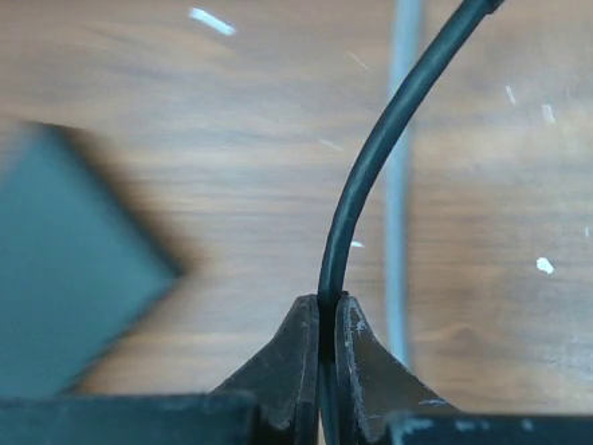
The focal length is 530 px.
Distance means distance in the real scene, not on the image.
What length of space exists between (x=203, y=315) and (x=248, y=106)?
0.341 feet

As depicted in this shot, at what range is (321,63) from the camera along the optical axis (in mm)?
239

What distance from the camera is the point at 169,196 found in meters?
0.265

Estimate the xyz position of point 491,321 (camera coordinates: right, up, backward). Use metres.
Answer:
(0.085, -0.043, -0.222)

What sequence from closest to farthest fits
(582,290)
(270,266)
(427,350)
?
(582,290)
(427,350)
(270,266)

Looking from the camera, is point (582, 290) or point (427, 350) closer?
point (582, 290)

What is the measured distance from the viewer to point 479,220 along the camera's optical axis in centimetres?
22.1

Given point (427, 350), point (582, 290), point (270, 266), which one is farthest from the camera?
point (270, 266)

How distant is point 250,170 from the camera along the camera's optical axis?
25.2cm

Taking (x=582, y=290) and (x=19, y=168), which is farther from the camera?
(x=19, y=168)

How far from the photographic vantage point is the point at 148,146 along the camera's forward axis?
10.53 inches

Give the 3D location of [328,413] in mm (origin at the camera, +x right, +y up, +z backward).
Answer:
(8, -48, -131)

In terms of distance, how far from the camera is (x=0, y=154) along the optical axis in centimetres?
29.4

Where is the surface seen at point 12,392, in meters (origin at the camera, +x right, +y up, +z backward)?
(-0.143, -0.086, -0.271)

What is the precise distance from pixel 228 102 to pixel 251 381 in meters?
0.188

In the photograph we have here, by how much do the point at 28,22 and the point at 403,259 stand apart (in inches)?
8.92

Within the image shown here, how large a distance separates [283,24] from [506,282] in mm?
151

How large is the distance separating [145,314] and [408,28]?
0.612 feet

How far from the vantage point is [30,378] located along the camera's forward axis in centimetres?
26.8

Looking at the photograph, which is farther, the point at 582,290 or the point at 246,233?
the point at 246,233

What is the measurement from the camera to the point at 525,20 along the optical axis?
0.212 m

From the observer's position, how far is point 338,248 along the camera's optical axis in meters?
0.132

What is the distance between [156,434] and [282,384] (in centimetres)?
5.3
